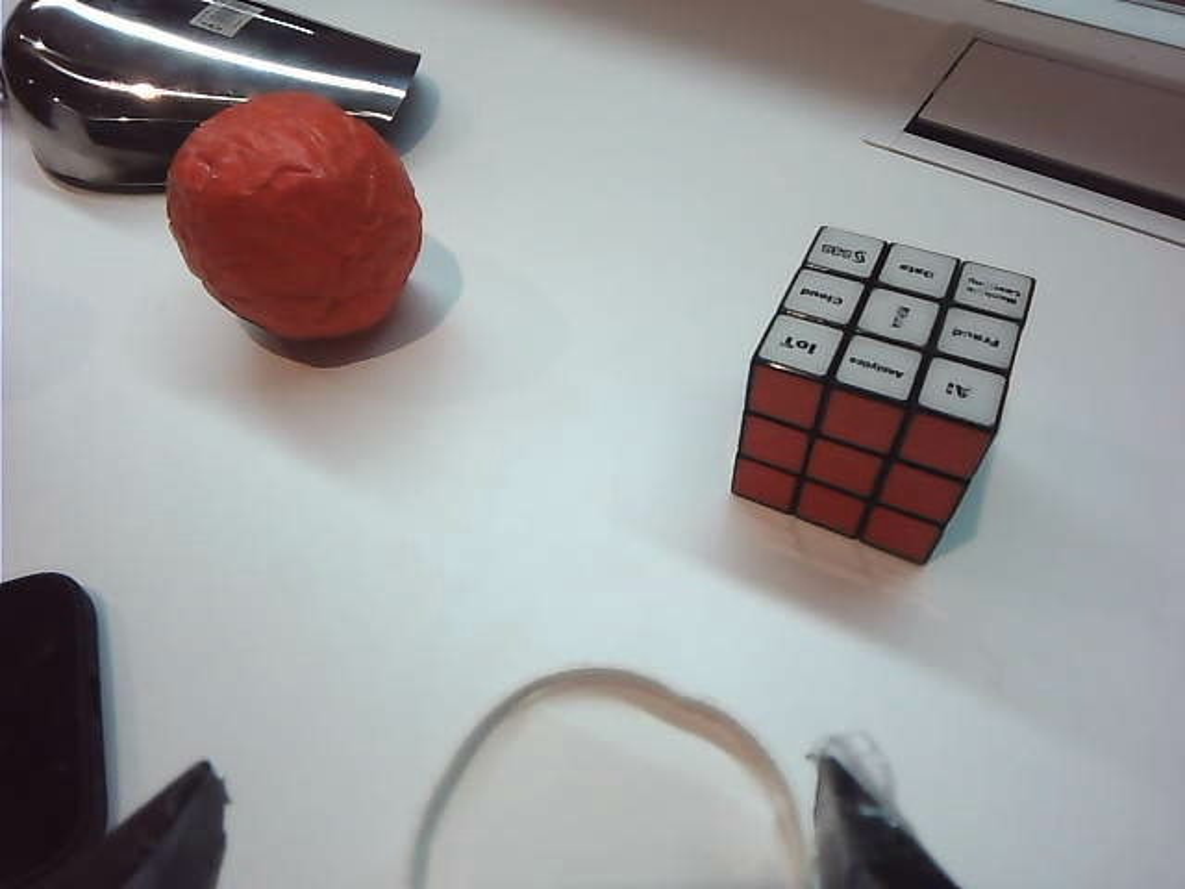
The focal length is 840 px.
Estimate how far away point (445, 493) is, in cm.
25.0
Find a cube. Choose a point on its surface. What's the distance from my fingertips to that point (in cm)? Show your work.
Where the fingertips would meet: pixel (524, 769), depth ≈ 9.6 cm
Cube: pixel (882, 362), depth ≈ 20.2 cm
Ahead = object depth - fingertip depth = 20.2 - 9.6 = 10.6 cm
Right of the fingertips ≈ 7.6 cm
Down from the fingertips ≈ -5.6 cm
Straight-line distance = √(ahead² + right² + down²) = √(10.6² + 7.6² + (-5.6)²) = 14.2 cm
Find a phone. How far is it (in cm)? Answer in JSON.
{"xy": [50, 699], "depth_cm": 20.3}
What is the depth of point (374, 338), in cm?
29.0
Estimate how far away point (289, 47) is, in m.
0.34
